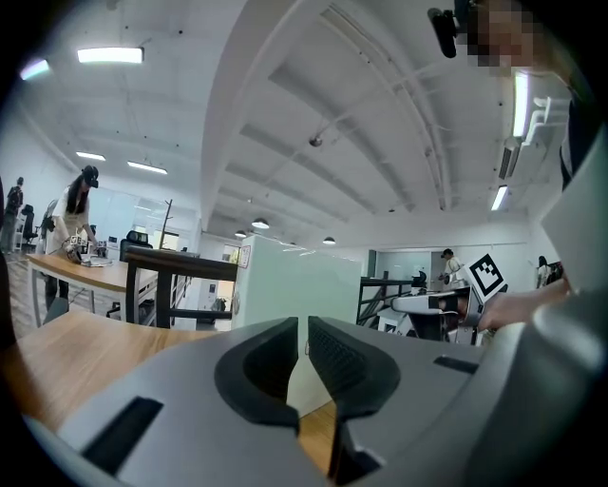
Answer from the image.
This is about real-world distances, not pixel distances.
<question>How far off is the spot at pixel (234, 138) from the spot at pixel (396, 200)? No need to be exact.</question>
<answer>Approximately 5.3 metres.</answer>
<question>The spot at pixel (369, 132) is it farther from camera than the spot at pixel (215, 130)?</question>
<answer>Yep.</answer>
<question>how far behind the spot at pixel (403, 172), depth-wise, is the spot at pixel (396, 200)? No need to be exact.</question>
<answer>Approximately 1.4 metres.</answer>
<question>The spot at pixel (234, 138) is how far from the camera? No need to be exact.</question>
<answer>Approximately 2.6 metres.</answer>
<question>Assess if the spot at pixel (366, 142) is at a larger distance from the camera than the spot at pixel (239, 197).</question>
<answer>Nope.</answer>
<question>need distance the spot at pixel (366, 142) to the spot at pixel (403, 172)
No need to be exact.</question>
<answer>Approximately 1.4 metres.</answer>
